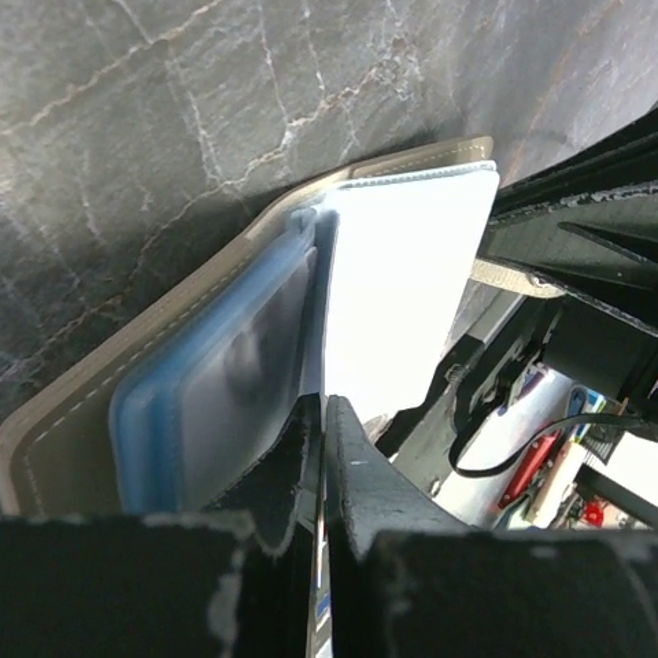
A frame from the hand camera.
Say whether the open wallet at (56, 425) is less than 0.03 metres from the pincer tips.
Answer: No.
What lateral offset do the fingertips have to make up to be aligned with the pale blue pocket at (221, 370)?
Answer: 1.8 centimetres left to line up with the pale blue pocket at (221, 370).
